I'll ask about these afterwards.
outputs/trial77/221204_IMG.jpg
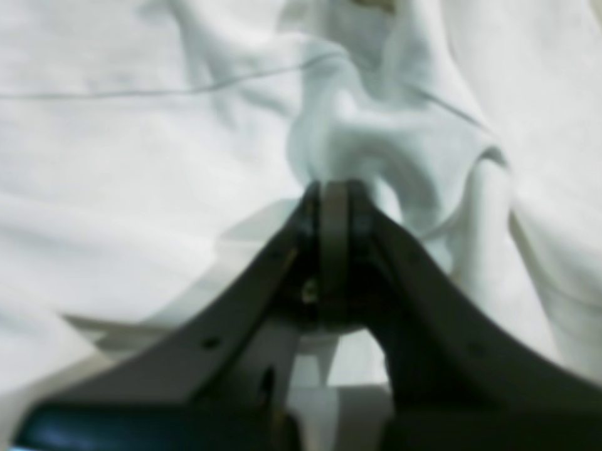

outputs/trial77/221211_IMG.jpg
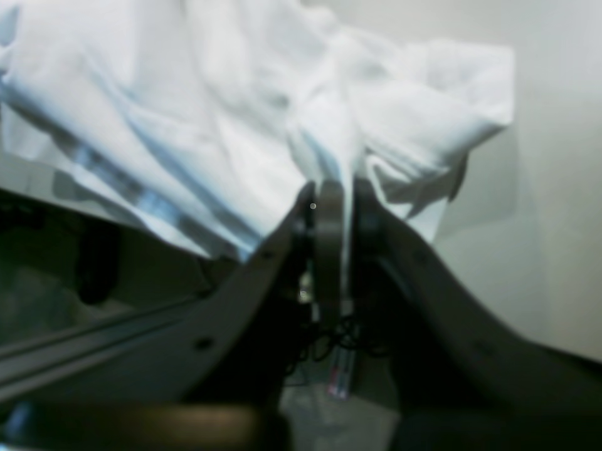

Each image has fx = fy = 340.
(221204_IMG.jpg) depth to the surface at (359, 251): 9cm
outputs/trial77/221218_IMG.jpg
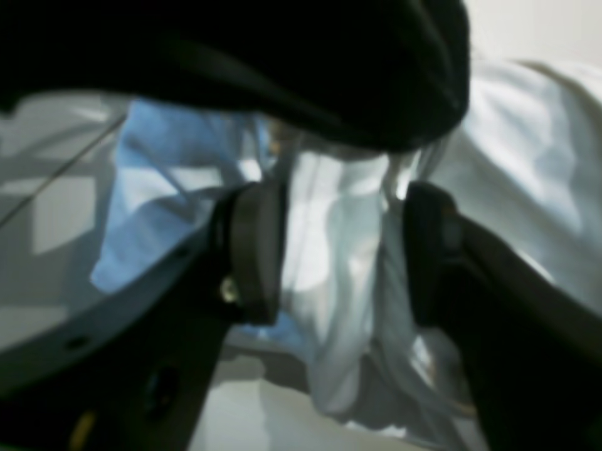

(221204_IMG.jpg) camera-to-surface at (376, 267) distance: 8cm
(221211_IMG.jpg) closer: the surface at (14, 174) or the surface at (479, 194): the surface at (479, 194)
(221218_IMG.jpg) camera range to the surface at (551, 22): 17cm
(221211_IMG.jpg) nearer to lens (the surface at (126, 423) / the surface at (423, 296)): the surface at (126, 423)
